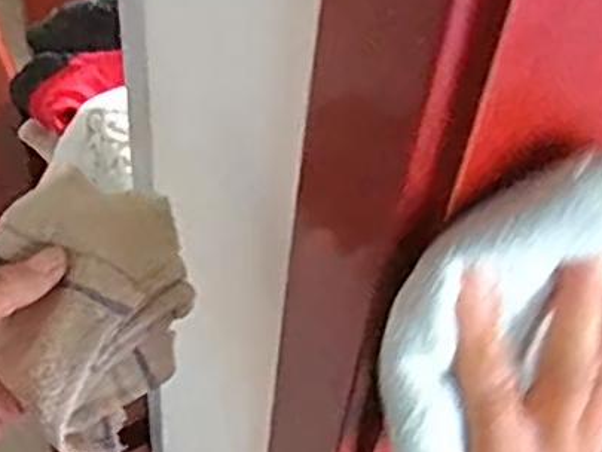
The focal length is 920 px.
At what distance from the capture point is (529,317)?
0.32m

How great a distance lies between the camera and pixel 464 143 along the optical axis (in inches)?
10.37

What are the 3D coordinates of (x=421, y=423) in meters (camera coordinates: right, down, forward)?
(0.039, 0.064, 0.303)

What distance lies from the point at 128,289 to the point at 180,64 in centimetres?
24.7

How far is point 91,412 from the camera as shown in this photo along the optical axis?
39.6 centimetres

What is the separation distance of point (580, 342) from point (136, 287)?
0.18 meters

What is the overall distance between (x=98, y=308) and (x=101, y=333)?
0.01 meters

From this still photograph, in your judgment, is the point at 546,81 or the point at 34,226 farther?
the point at 34,226

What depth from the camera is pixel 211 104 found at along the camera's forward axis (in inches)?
24.27

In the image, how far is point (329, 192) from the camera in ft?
1.13

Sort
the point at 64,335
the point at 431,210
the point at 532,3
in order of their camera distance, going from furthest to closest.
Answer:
1. the point at 64,335
2. the point at 431,210
3. the point at 532,3

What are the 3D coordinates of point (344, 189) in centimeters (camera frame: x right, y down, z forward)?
(1.6, -1.4, 34.2)

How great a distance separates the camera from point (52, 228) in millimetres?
403

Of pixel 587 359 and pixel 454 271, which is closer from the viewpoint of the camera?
pixel 454 271

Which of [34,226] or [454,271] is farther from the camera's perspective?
[34,226]

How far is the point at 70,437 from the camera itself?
0.39m

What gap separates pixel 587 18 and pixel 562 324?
11.7cm

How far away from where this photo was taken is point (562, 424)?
12.71 inches

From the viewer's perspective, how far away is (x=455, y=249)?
0.28 metres

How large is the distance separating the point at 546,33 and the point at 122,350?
0.747ft

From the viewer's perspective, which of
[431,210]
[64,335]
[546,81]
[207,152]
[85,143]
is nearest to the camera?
[546,81]

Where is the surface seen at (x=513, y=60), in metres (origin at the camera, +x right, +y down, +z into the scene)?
(0.057, -0.044, 0.242)
